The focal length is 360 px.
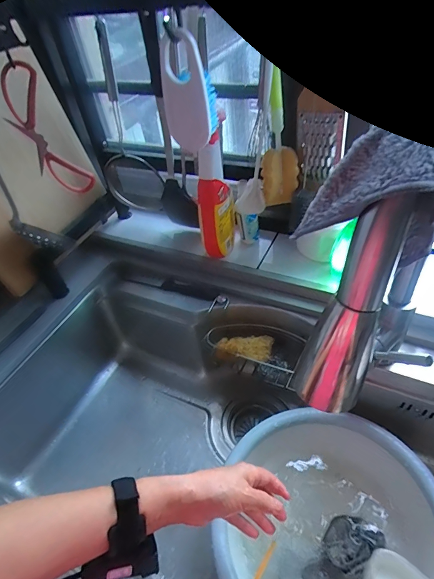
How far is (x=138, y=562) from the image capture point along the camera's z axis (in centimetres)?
36.4

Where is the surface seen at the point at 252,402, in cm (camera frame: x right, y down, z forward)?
(7.4, 23.6, 75.0)

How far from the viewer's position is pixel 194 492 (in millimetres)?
366

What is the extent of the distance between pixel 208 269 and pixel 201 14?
393mm

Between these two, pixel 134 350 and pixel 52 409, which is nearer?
pixel 52 409

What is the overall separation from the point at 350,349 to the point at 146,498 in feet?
0.81

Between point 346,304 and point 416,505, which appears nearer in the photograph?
point 346,304

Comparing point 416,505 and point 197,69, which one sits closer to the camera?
point 197,69

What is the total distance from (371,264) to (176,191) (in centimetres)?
54.4

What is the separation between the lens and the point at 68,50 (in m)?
0.66

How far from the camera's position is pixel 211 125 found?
0.33 m

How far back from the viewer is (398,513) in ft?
1.86

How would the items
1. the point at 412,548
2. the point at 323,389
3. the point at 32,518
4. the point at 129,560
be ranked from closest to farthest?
the point at 323,389 < the point at 32,518 < the point at 129,560 < the point at 412,548

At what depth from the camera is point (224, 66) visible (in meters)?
0.58

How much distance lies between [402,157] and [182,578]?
0.66 meters

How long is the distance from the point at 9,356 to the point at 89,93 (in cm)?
52.9

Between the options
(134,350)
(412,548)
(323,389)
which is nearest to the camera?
(323,389)

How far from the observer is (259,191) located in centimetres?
57.9

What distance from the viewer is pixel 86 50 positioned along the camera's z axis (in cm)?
74.3

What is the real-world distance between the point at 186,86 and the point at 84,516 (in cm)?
39.2

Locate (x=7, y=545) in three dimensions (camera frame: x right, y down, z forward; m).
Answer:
(-0.169, 0.207, 0.290)

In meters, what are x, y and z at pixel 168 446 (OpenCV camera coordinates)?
(-0.095, 0.307, 0.699)

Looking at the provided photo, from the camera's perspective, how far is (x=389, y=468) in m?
0.59
